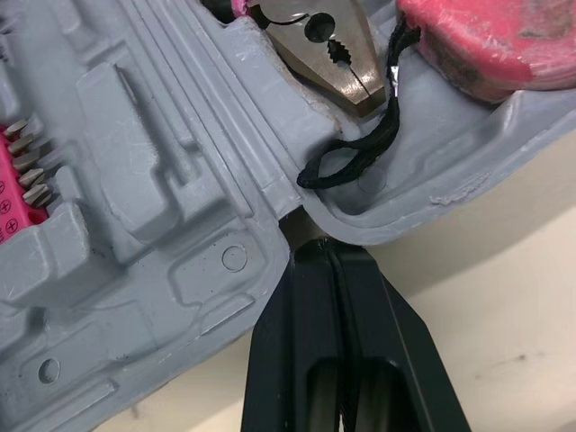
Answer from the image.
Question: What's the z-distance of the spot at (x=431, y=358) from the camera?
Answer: 0.061 meters.

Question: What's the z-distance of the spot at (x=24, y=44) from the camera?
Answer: 0.149 meters.

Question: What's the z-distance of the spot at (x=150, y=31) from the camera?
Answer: 0.122 meters.

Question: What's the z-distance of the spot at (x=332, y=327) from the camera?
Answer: 0.064 meters.

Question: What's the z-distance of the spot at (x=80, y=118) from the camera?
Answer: 0.129 meters.

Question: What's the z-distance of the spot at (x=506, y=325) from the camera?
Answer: 0.090 meters.

